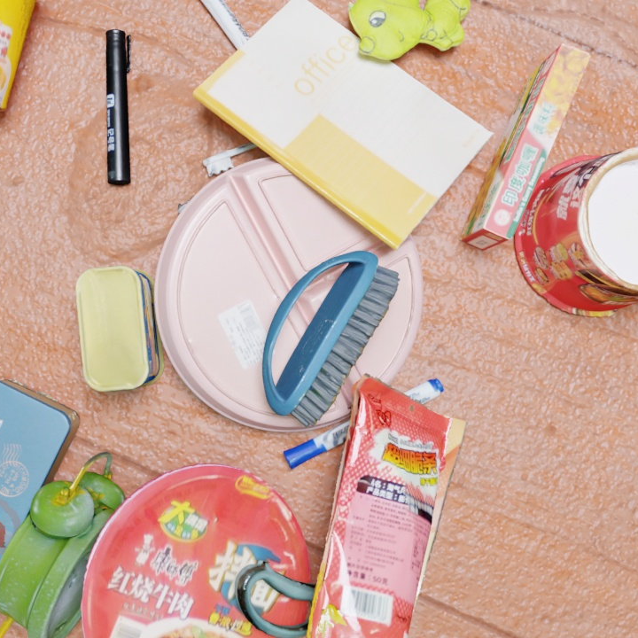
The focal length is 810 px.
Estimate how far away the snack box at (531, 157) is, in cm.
65.8
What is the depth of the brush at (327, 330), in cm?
62.3
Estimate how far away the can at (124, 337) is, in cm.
66.3
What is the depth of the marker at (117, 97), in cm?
69.8
